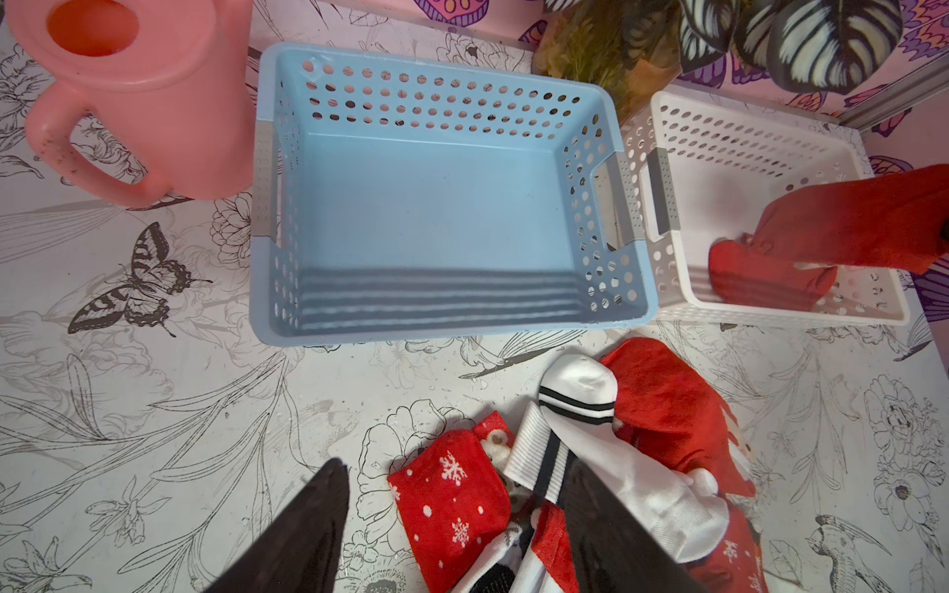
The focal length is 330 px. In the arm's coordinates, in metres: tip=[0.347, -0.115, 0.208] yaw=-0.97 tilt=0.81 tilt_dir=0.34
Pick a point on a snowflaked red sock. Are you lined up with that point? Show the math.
Snowflaked red sock: pixel (452, 492)
Where the gripper would land if lowered straight down: (397, 428)
Error right in the image ~ 0.042 m
Error up in the image ~ -0.042 m
Image right, in the arm's axes = (cos(yaw), sin(yaw)) = (cos(-0.97), sin(-0.97)) = (0.565, -0.825)
Image up, in the arm's axes = (-sin(yaw), cos(yaw)) = (0.825, 0.565)
Move = error right * image right + error up * image up = 0.042 * (0.565, -0.825) + (-0.042) * (0.825, 0.565) = (-0.011, -0.058) m
Target = tip + move = (0.347, -0.115) + (-0.011, -0.058) = (0.336, -0.173) m
Distance to move = sqrt((-0.011)**2 + (-0.058)**2) = 0.059 m
Lined up (within 0.02 m)? 0.059 >= 0.02, so no
